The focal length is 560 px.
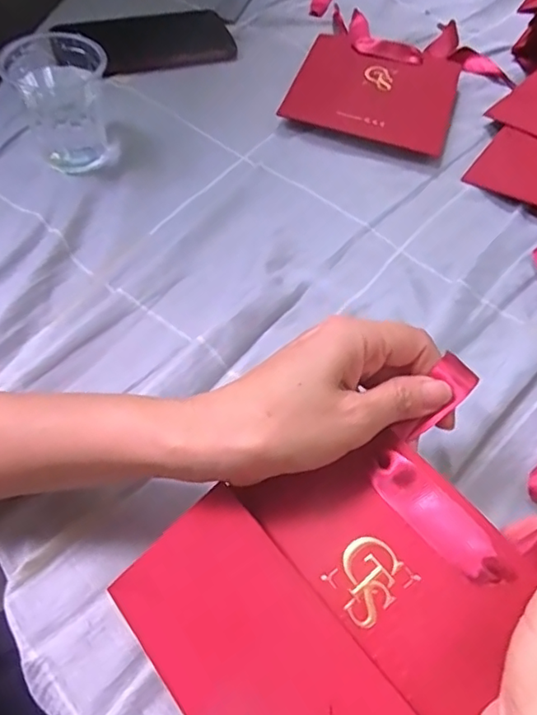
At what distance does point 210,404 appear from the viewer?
22.5 centimetres

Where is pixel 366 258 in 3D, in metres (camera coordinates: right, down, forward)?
(0.071, -0.072, 0.403)

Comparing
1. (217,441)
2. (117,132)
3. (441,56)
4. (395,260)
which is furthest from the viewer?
(441,56)

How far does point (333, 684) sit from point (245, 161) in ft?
1.229

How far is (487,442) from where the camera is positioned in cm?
33.1

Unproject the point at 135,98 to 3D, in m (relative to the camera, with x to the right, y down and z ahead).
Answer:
(-0.116, -0.226, 0.483)

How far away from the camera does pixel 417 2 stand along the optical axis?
24.52 inches

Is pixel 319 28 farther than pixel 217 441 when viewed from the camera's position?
Yes

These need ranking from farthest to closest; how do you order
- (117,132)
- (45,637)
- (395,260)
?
(117,132) > (395,260) > (45,637)

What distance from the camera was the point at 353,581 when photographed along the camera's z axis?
22.6 centimetres

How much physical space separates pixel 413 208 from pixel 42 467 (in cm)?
33.6

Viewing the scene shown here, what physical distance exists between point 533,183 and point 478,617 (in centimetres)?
35.2

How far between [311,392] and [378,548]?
0.071 metres

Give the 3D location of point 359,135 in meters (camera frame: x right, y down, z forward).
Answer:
(0.078, -0.190, 0.475)

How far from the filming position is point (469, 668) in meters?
0.213

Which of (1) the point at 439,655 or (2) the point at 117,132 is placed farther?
(2) the point at 117,132

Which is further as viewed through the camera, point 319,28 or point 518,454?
point 319,28

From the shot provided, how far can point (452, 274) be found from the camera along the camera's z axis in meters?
0.400

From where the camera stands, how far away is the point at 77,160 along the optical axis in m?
0.433

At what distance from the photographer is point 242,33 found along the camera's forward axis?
21.99 inches

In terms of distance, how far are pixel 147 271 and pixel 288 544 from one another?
0.219 meters

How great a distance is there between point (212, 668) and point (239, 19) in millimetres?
593

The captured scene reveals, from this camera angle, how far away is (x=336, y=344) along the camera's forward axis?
0.768ft
